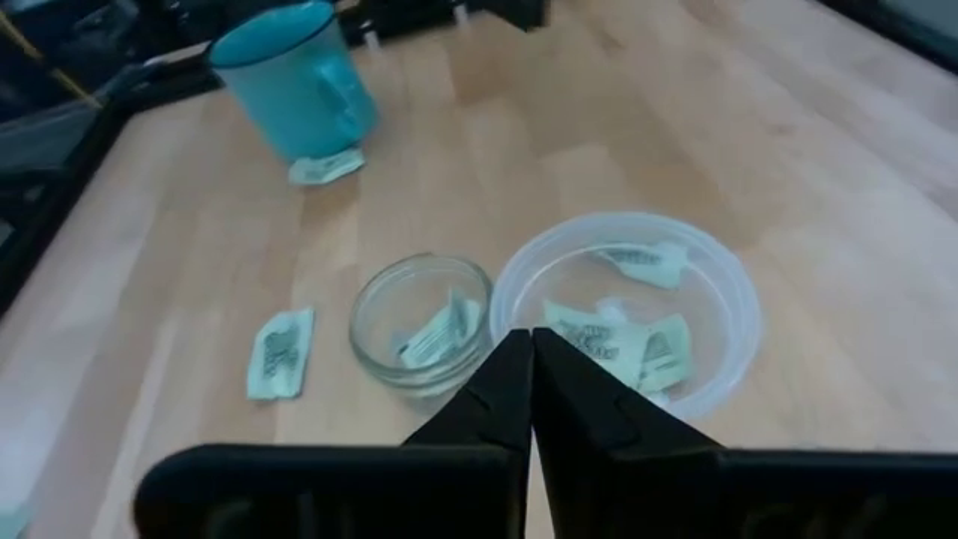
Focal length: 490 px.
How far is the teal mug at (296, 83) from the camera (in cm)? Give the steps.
True size ≈ 9.6 cm
Opposite edges: (244, 110), (349, 57)
Size in the image = sqrt((349 - 244)^2 + (110 - 57)^2) = 118 px
Distance from the camera = focal length * true size / size in the image = 490 * 9.6 / 118 = 39.9 cm
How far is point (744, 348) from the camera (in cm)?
17.6
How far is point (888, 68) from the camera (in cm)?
34.7
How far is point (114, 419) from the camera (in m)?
0.282
